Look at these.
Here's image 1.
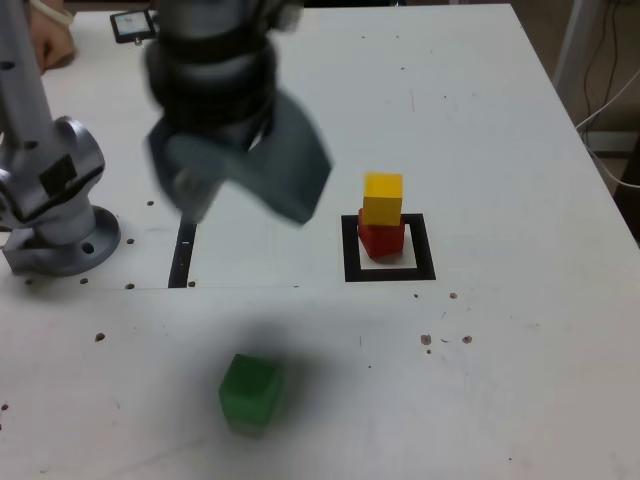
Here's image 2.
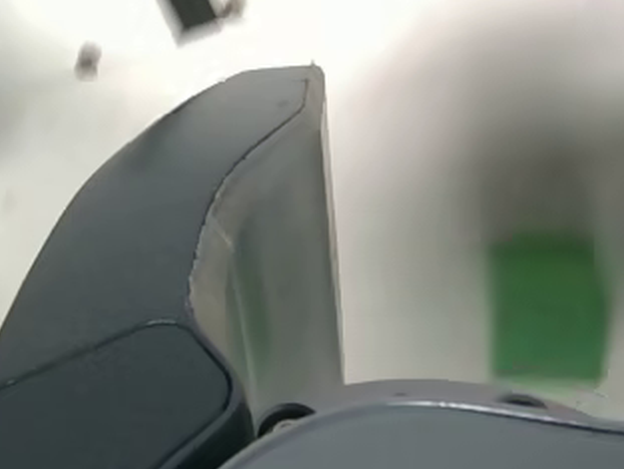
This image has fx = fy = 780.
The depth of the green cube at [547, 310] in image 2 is 28 cm.
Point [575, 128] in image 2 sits 28 cm from the camera.
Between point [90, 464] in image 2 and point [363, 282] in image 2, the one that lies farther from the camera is point [363, 282] in image 2.
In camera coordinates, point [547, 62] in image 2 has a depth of 27 cm.
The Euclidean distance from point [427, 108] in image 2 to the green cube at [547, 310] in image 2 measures 8 cm.
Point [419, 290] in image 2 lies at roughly 33 cm from the camera.
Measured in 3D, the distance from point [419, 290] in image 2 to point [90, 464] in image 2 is 27 cm.
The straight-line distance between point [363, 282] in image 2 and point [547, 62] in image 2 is 12 cm.
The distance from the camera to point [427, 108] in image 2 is 28 cm.
